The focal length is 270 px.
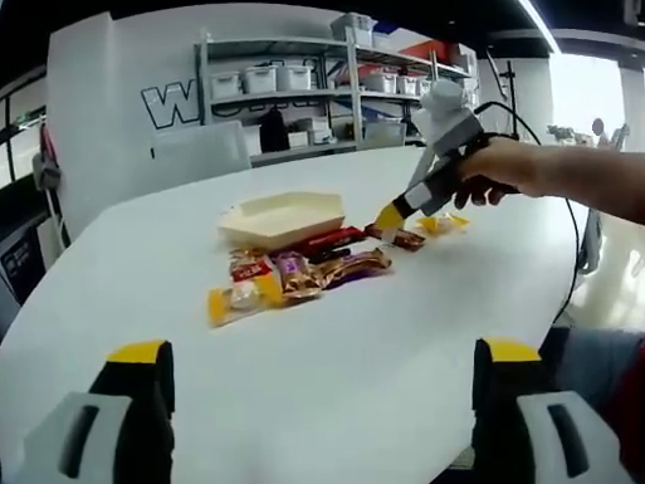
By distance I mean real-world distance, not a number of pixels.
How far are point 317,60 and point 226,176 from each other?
8.161 ft

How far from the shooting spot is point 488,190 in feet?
0.929

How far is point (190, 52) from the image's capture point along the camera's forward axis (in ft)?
6.419

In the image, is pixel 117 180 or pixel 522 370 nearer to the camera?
pixel 522 370

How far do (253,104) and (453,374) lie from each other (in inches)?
114.70

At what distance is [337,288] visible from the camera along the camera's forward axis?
0.900 ft

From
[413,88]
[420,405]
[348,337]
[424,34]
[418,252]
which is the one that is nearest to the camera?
[420,405]

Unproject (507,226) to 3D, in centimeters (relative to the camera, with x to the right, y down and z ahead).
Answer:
(30.6, -2.1, 36.2)

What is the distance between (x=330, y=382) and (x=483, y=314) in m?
0.149

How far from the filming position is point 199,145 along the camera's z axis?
1.063 meters

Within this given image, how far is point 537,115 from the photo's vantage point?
11.092ft

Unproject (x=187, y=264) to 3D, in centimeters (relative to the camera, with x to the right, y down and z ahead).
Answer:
(-19.4, 3.5, 34.9)

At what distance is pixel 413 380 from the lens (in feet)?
0.526

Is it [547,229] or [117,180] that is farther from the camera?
[117,180]

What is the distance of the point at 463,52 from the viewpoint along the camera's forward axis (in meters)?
3.434

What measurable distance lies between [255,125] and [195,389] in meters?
2.831

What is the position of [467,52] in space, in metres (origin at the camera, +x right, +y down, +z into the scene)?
(2.775, -3.553, 3.516)

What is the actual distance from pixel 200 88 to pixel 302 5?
1.698 metres

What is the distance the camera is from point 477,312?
0.210 meters

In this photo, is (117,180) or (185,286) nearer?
(185,286)

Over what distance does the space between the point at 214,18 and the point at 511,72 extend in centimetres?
294.2

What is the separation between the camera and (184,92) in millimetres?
2090

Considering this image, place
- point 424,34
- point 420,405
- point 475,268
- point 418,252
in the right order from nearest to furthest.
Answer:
point 420,405 → point 475,268 → point 418,252 → point 424,34
